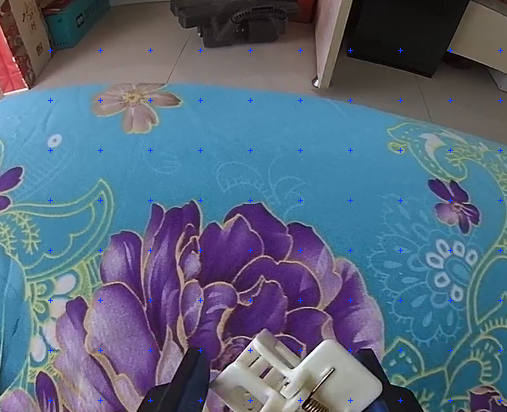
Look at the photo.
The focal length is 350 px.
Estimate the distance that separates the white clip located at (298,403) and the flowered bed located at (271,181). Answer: Roughly 0.170 m
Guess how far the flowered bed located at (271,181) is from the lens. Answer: Roughly 0.234 m
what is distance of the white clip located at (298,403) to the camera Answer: Roughly 0.078 m
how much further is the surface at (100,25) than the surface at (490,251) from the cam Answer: Roughly 0.986 m
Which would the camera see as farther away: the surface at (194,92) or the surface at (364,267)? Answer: The surface at (194,92)
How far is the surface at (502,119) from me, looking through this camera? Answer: Roughly 1.015 m
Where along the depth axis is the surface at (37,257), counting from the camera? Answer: Roughly 0.197 m
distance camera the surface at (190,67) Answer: Roughly 1.004 m
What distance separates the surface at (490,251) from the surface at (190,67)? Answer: Roughly 0.988 m
